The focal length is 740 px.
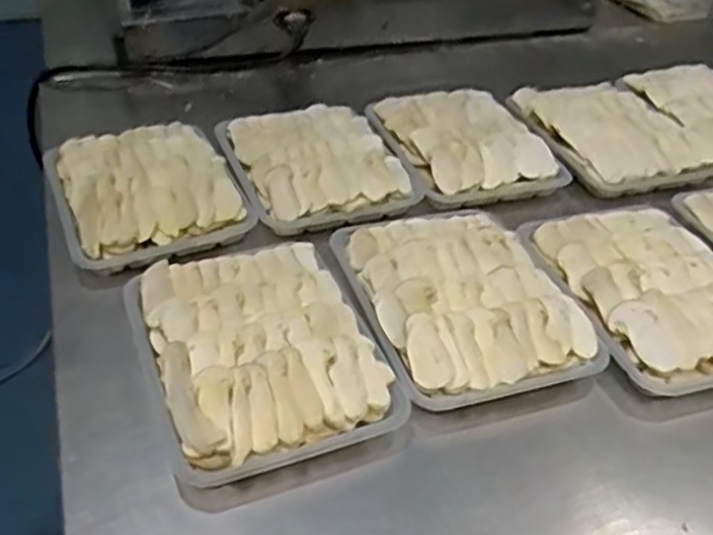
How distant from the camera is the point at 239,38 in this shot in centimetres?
84.5

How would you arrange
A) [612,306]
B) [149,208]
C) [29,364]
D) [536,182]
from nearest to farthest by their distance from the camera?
[612,306], [149,208], [536,182], [29,364]

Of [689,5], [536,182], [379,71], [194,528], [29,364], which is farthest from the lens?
[29,364]

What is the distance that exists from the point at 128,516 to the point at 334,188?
0.963 ft

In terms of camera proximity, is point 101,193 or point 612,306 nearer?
point 612,306

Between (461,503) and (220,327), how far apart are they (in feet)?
0.568

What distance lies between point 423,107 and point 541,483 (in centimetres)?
40.4

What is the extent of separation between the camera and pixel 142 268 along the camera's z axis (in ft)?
1.681

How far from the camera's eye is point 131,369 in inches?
17.80

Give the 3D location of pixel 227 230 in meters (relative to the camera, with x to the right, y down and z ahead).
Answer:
(-0.097, -0.028, 0.556)

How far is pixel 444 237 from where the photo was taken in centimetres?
53.0

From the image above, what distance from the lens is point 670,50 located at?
0.984 m

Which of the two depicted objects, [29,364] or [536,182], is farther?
[29,364]

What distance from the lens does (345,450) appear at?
40.5cm

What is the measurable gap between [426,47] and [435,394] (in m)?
0.586

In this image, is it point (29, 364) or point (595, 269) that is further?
point (29, 364)

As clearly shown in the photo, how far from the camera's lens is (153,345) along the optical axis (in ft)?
1.477

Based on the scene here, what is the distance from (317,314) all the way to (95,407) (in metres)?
0.143

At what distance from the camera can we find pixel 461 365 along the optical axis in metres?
0.439

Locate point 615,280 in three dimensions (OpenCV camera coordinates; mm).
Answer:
(177, 9, 504)

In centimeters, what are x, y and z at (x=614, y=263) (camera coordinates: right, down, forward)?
(18.1, -0.3, 51.7)

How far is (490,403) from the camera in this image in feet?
1.455

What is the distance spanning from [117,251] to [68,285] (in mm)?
41
